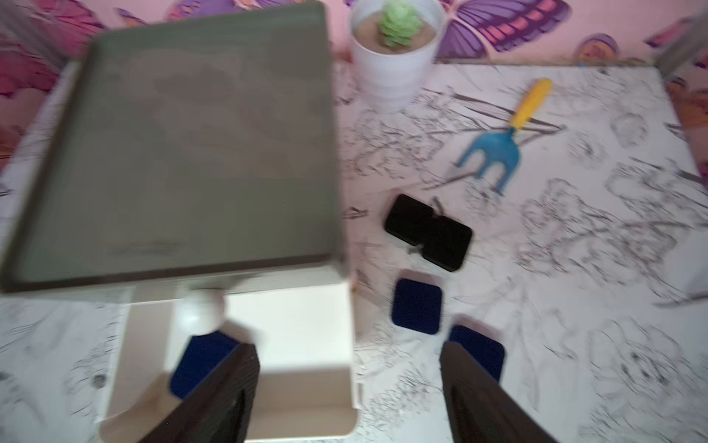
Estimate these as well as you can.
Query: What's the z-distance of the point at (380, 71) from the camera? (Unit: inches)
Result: about 13.0 inches
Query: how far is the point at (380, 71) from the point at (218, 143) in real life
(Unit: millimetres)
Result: about 251 millimetres
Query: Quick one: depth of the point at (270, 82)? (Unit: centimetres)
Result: about 17.8 centimetres
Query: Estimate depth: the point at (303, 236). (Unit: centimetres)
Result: about 14.1 centimetres
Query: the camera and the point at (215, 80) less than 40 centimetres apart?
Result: yes
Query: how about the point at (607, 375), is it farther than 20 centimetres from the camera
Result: yes
